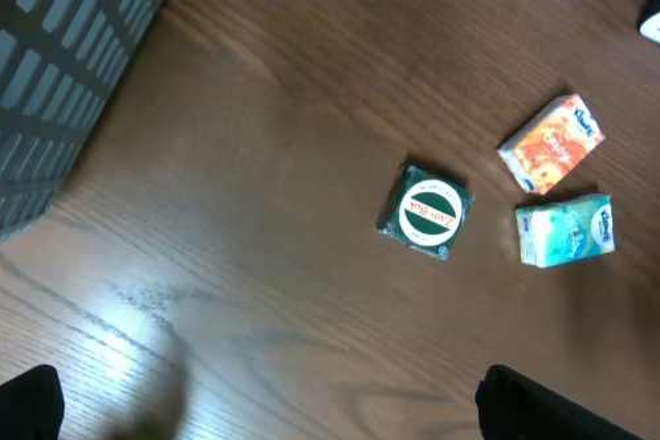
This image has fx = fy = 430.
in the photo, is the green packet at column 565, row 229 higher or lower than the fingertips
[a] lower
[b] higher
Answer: b
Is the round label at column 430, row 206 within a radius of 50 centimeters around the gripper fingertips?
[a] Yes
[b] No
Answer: a
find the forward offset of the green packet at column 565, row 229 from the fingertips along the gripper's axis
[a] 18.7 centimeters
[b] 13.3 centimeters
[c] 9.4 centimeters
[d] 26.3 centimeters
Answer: d
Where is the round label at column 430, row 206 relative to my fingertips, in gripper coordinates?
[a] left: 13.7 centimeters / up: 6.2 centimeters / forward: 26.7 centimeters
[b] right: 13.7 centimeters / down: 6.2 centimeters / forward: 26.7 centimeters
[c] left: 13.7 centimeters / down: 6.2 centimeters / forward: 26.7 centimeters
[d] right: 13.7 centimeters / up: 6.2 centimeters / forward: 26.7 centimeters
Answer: b
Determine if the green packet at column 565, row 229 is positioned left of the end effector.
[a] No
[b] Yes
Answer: a
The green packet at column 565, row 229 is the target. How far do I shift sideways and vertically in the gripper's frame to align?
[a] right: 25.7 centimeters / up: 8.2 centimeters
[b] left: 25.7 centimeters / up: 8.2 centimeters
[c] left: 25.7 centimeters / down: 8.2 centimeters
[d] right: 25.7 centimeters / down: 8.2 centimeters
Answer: d
